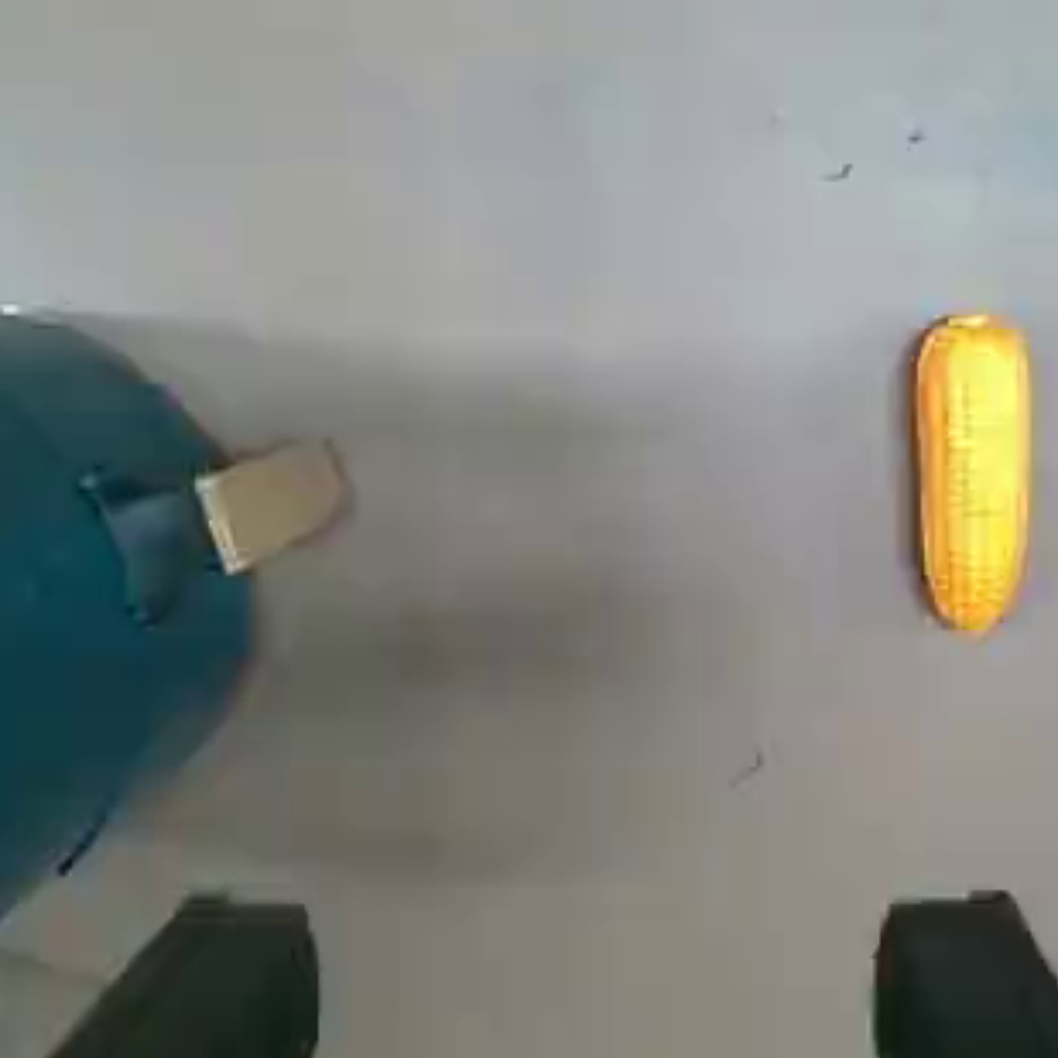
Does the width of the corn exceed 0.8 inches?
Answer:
yes
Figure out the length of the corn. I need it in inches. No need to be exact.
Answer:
approximately 5 inches
